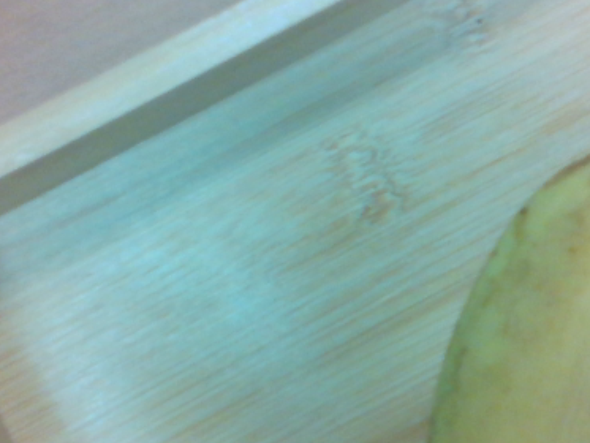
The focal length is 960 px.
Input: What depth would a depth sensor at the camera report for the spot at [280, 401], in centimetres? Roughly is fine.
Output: 20 cm
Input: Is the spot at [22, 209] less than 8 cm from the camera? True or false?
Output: false
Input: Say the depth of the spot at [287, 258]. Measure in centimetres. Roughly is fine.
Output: 20 cm
